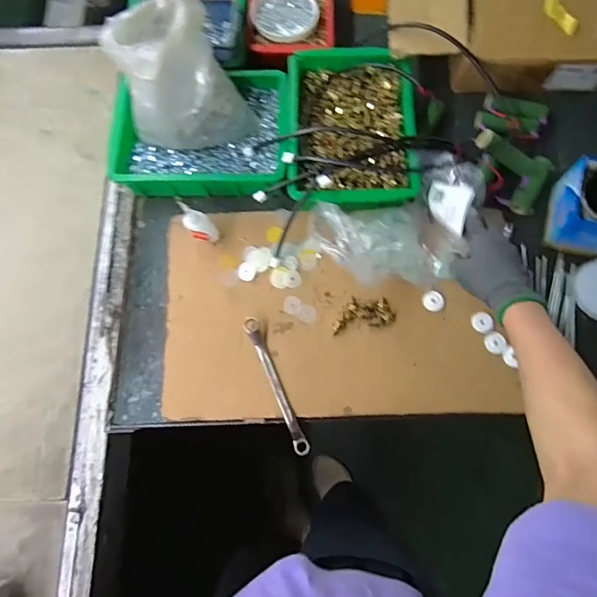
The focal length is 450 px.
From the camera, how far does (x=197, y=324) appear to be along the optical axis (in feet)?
2.105

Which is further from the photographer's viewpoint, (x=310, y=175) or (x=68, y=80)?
(x=68, y=80)

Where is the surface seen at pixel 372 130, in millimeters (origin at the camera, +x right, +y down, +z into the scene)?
(110, -248, 639)

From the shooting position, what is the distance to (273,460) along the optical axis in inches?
46.55

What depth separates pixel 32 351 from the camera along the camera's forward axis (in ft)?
2.238

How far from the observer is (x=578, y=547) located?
0.852ft

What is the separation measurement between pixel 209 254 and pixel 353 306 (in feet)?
0.723

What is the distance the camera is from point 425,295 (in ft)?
2.022

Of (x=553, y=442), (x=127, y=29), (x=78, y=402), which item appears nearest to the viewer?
(x=553, y=442)

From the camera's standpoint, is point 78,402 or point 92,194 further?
point 92,194

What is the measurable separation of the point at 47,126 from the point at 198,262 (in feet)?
1.134

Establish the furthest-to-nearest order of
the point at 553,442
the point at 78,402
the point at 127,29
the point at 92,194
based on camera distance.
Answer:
1. the point at 92,194
2. the point at 78,402
3. the point at 127,29
4. the point at 553,442

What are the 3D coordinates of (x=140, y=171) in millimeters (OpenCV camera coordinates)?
(-221, -182, 650)

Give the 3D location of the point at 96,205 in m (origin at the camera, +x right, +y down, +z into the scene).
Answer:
(-0.306, -0.145, 0.714)

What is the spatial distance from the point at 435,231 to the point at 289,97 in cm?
28.6

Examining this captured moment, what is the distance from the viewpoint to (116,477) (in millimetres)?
683

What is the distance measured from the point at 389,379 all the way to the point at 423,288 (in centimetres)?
13.2

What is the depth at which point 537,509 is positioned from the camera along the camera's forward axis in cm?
30.3

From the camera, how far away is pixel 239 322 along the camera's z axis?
637 millimetres

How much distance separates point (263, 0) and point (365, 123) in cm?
26.5

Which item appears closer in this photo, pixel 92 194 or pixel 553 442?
pixel 553 442

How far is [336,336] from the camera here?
0.619 meters

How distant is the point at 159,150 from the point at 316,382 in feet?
1.329
